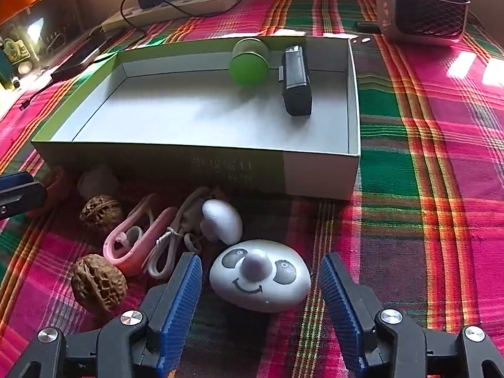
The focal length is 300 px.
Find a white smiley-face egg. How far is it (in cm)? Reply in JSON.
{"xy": [263, 276], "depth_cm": 11.8}
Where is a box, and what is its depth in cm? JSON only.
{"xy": [165, 112], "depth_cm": 24.0}
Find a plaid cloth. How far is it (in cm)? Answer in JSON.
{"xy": [476, 213], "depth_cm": 14.3}
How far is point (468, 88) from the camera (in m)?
0.22
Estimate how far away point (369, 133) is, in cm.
19.5
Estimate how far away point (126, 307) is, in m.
0.14
